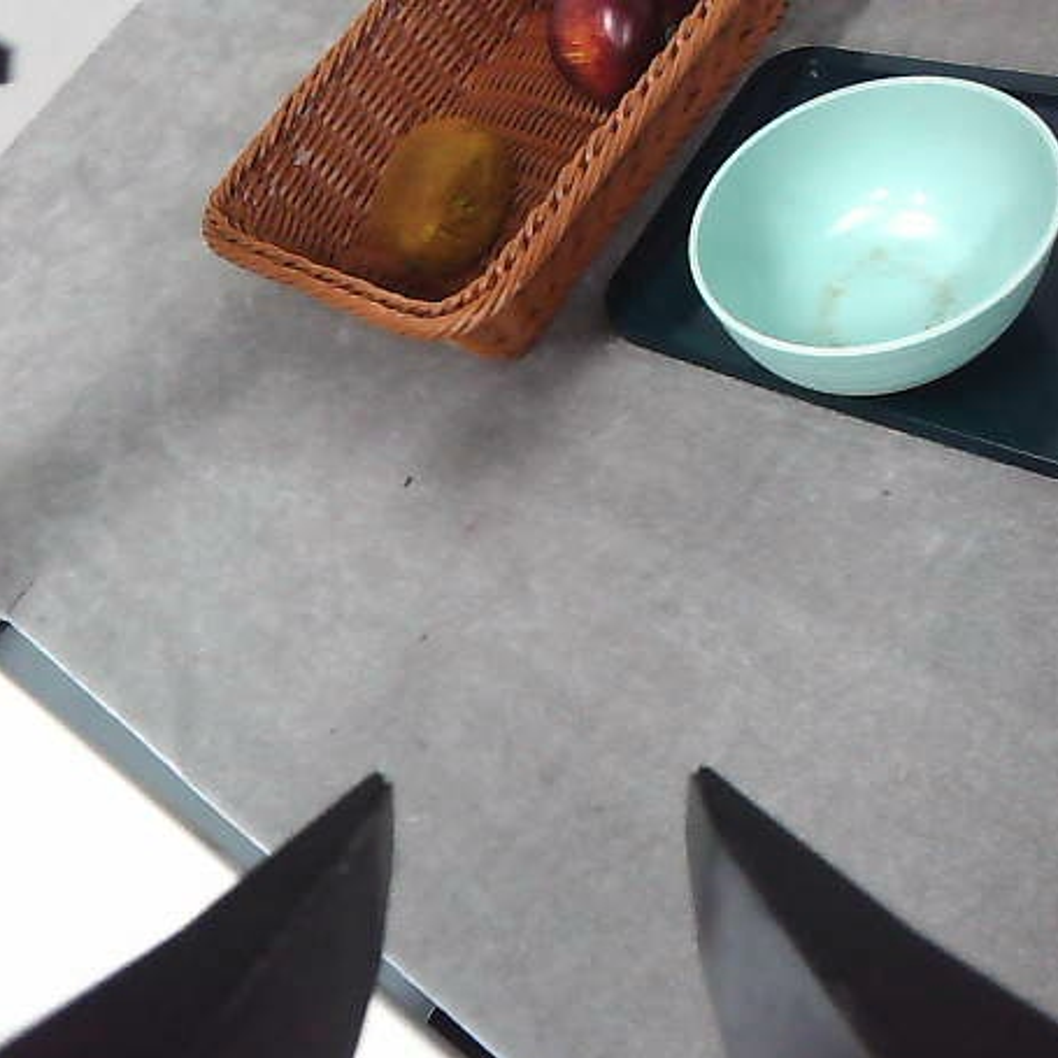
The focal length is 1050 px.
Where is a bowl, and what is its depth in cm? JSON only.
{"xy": [880, 233], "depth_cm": 40.2}
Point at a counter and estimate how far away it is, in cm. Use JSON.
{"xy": [538, 628], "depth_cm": 39.1}
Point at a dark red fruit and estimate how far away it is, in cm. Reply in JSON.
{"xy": [601, 36], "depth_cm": 44.3}
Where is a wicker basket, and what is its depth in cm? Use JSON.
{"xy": [331, 166], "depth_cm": 52.2}
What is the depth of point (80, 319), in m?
0.603
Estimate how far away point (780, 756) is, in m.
0.336
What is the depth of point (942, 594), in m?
0.341
